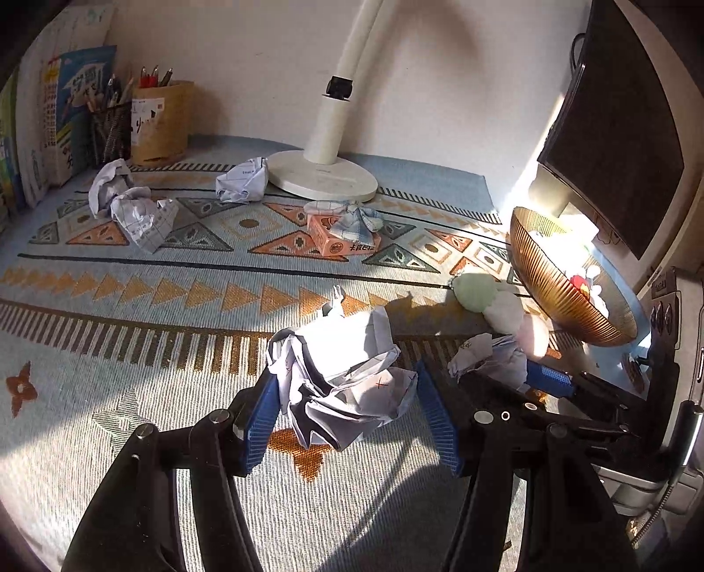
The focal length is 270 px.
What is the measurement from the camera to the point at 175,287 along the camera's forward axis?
0.16m

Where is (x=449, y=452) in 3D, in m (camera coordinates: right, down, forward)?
(0.031, 0.048, 0.068)

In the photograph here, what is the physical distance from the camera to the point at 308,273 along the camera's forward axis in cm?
21.1

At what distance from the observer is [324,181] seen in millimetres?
308

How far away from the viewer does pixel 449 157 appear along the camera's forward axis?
0.44 m

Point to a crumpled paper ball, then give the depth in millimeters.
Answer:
[343,387], 98 millimeters

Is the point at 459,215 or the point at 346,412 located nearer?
the point at 346,412

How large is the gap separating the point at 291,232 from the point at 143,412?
0.20 metres

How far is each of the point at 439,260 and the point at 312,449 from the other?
0.23 meters

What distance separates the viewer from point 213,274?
0.597 ft

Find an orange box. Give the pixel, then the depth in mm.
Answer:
(339, 237), 214 mm

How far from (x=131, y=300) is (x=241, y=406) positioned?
0.13m

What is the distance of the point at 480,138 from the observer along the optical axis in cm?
41.5

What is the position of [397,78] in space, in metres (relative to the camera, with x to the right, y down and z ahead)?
(0.079, -0.345, 0.329)

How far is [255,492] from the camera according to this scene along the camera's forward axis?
0.10 meters

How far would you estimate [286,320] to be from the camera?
174mm

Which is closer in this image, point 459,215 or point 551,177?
point 459,215

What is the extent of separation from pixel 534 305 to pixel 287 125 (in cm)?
45.0

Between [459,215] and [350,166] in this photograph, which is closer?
[350,166]
